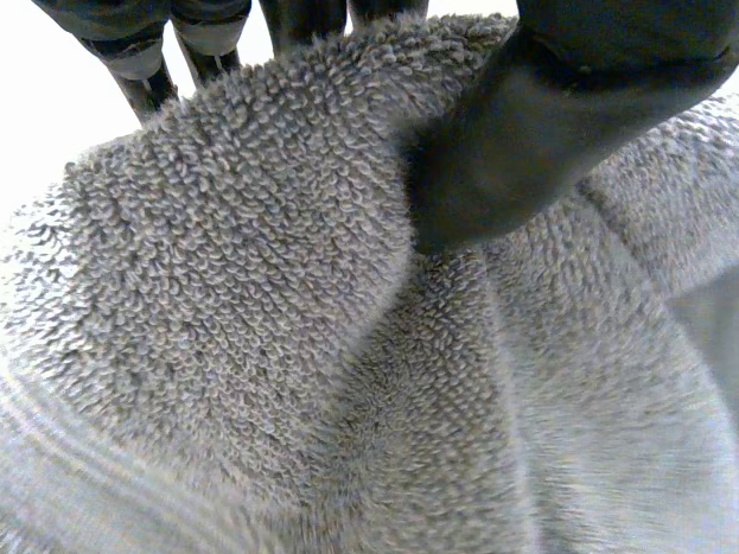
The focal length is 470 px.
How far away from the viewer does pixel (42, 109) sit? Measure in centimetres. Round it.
59 centimetres.
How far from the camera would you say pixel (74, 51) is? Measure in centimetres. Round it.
62 centimetres.
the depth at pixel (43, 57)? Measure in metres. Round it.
0.61 metres.
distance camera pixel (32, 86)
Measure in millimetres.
596 millimetres.
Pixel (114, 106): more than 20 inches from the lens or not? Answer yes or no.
Yes.
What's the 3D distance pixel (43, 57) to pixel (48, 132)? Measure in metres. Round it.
0.10 metres.
